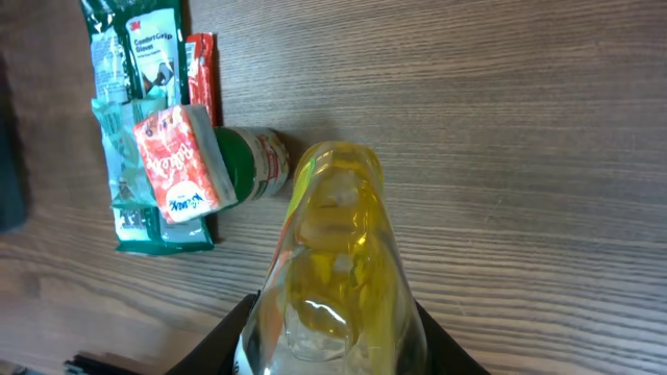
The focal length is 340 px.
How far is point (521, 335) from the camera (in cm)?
26.9
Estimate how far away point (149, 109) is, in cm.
33.3
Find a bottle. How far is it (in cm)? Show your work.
Location: (253, 150)
Opposite edges: (248, 128), (259, 197)
Size in the image = √((259 − 248)² + (197 − 128)²) = 70 px
Actual size ≈ 5.7 cm
Depth = focal length × actual size / size in the image = 340 × 5.7 / 70 = 27.7 cm
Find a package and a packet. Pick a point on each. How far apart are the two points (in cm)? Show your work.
Package: at (186, 170), depth ≈ 22.7 cm
Packet: at (132, 196), depth ≈ 34.9 cm
Gap across the image ≈ 11.0 cm
Depth gap = 34.9 − 22.7 = 12.2 cm
Distance = √(gap across the image² + depth gap²) = √(11.0² + 12.2²) = 16.4 cm
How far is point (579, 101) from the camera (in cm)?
23.0
